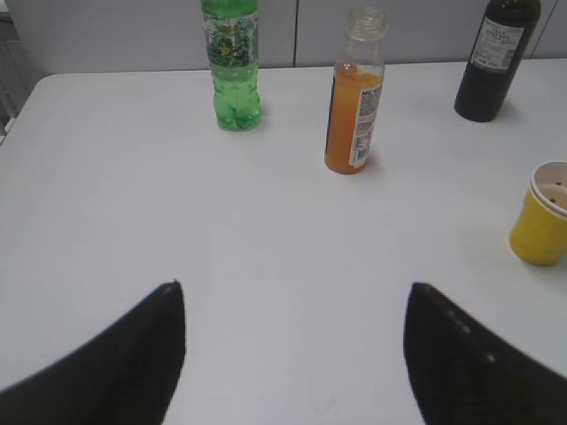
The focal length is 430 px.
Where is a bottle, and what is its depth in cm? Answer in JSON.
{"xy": [510, 19], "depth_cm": 50.3}
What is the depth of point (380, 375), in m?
0.35
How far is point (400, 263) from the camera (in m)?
0.43
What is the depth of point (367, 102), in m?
0.44
